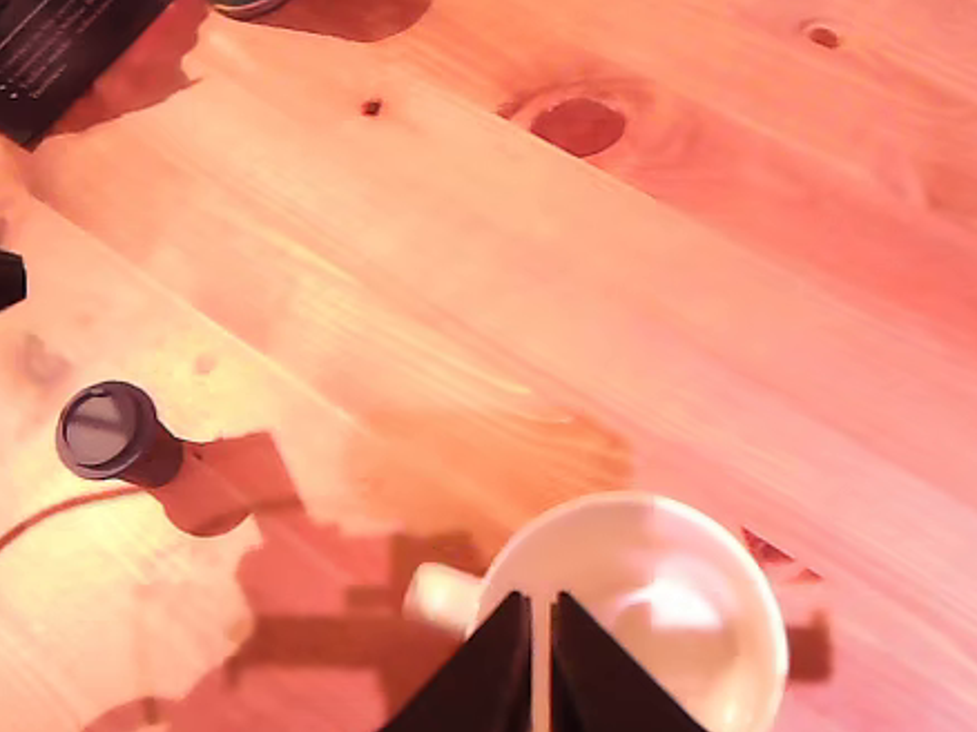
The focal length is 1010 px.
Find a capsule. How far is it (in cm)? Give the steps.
Position in the image: (119, 436)
Edge pixels: (57, 424), (185, 442)
Size in the image = sqrt((185 - 57)^2 + (442 - 424)^2) = 129 px
True size ≈ 4.5 cm
Distance = focal length * true size / size in the image = 1010 * 4.5 / 129 = 35.2 cm
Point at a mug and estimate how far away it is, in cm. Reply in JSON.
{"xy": [654, 632], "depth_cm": 28.8}
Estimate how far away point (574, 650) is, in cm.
11.1
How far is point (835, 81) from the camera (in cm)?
40.6
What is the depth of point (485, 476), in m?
0.37
